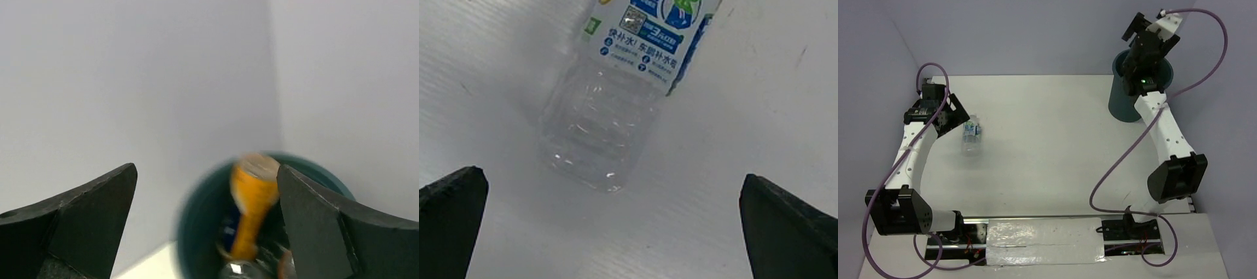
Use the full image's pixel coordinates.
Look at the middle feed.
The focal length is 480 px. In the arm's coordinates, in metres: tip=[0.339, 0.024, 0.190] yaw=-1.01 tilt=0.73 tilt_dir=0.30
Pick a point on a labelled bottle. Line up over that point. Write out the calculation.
Labelled bottle: pixel (643, 37)
Spot straight below the gripper: (573, 120)
Gap right in the image: about 0.037 m
Gap up in the image: about 0.044 m
Image right, in the arm's axes = (cos(yaw), sin(yaw)) = (cos(-1.01), sin(-1.01)) = (0.532, -0.847)
Image up, in the arm's axes = (-sin(yaw), cos(yaw)) = (0.847, 0.532)
Move = gap right * image right + gap up * image up = 0.037 * (0.532, -0.847) + 0.044 * (0.847, 0.532) = (0.057, -0.008) m
Target = tip + move = (0.339, 0.024) + (0.057, -0.008) = (0.396, 0.016) m
Distance to move = sqrt(0.057^2 + (-0.008)^2) = 0.058 m
Lined up before moving (within 0.02 m)? 0.058 >= 0.02, so no
